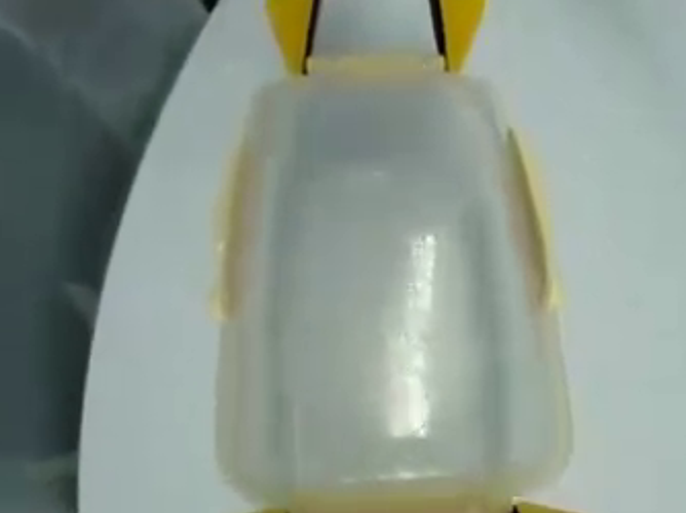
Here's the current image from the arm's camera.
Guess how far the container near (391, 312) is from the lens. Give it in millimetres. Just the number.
183
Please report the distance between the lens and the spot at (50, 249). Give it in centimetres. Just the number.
23.3
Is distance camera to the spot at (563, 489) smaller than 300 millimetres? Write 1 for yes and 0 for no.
1
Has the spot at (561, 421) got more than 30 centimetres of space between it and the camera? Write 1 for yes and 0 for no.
0
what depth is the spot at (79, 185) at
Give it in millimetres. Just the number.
257
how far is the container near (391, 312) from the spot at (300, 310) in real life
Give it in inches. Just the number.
1.5
